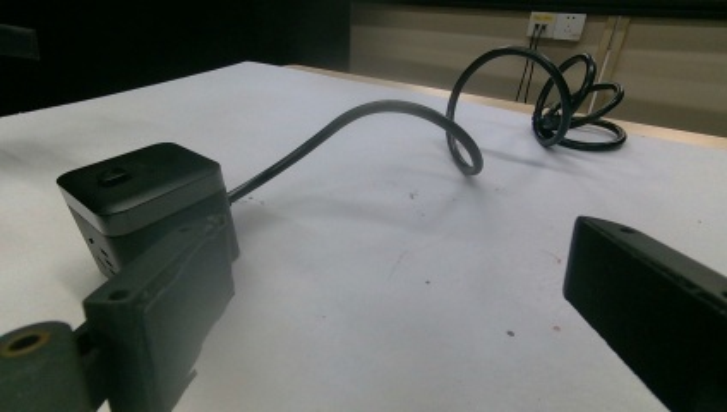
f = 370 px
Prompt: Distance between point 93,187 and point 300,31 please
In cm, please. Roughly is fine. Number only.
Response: 113

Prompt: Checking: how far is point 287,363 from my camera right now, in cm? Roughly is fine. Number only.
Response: 16

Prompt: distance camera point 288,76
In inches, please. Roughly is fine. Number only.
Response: 22

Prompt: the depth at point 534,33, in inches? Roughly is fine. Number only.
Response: 51

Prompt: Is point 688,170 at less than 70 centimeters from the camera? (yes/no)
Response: Yes

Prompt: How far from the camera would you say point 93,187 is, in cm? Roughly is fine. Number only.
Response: 17

